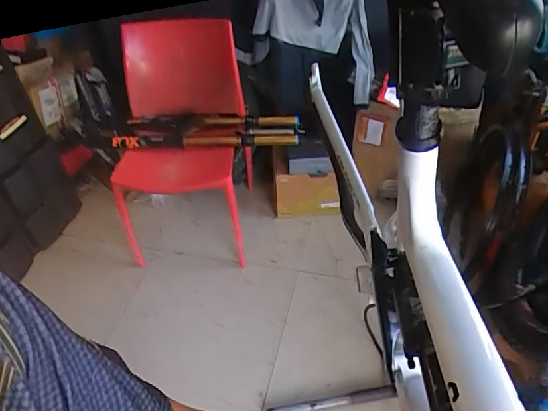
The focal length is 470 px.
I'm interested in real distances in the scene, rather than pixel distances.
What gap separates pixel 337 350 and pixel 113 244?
97.9 centimetres

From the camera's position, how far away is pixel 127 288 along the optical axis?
1.806m

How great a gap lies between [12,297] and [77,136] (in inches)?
73.00

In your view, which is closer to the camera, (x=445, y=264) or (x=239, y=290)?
(x=445, y=264)

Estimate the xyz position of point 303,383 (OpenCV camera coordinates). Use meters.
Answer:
(0.095, 0.574, 1.500)

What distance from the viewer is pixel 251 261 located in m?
1.790

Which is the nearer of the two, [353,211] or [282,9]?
[353,211]

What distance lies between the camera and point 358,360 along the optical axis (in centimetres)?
149.0

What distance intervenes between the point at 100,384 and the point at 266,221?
5.392ft

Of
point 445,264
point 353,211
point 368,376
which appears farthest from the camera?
point 368,376

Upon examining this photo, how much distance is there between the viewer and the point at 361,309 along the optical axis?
1.590 meters

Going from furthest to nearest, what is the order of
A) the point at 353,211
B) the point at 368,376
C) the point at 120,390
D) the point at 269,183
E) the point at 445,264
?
the point at 269,183 → the point at 368,376 → the point at 353,211 → the point at 445,264 → the point at 120,390

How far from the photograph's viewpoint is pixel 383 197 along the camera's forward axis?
2025mm

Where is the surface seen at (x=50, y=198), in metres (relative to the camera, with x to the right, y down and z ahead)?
(-0.914, -0.028, 1.902)

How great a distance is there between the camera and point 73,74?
2.025m

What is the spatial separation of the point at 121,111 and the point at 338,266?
102.2cm

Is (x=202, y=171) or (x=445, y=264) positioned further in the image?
(x=202, y=171)

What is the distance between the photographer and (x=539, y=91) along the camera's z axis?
1.551 meters

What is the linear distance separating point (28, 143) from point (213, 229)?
81.0cm

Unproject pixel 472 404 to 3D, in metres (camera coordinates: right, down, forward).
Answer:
(0.138, 0.138, 0.322)

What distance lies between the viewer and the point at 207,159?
1552mm

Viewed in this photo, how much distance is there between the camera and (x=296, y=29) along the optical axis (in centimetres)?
177.9

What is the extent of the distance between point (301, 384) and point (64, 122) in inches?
56.91
